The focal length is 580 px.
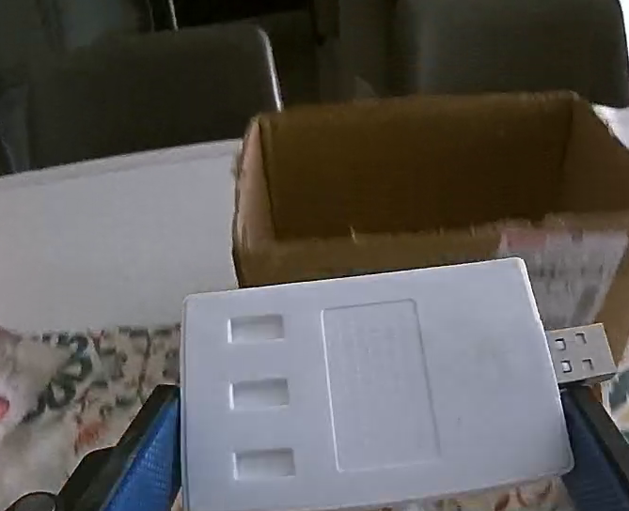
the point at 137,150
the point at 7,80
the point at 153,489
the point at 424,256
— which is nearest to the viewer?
the point at 153,489

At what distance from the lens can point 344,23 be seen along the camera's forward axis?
1.612 m

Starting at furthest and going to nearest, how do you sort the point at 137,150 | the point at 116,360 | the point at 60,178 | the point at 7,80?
the point at 7,80 → the point at 137,150 → the point at 60,178 → the point at 116,360

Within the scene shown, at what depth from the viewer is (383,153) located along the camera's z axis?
1.335ft

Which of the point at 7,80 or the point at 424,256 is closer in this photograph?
the point at 424,256

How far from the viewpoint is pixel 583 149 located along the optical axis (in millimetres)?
370

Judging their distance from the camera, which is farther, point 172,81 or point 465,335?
point 172,81

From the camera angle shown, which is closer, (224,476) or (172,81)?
(224,476)

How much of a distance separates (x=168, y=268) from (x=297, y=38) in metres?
2.658

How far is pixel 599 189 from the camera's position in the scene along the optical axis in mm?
351

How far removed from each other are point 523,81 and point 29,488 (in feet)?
2.657

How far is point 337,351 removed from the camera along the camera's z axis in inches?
4.39

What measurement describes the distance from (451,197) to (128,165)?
41.6cm

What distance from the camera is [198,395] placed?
110mm

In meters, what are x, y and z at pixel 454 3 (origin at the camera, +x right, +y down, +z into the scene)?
(0.202, -0.375, 0.782)

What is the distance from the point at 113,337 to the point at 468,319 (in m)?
0.399

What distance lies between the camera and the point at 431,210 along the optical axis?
0.437m

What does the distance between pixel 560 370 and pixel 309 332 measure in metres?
0.055

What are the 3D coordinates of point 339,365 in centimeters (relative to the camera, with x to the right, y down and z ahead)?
(0.5, 2.1, 11.0)

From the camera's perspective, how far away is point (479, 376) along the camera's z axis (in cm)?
10.6

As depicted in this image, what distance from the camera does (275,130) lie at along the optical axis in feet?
1.303

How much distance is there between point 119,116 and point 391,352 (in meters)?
0.696

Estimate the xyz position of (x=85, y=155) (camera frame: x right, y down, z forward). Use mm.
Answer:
(-313, -133, 735)
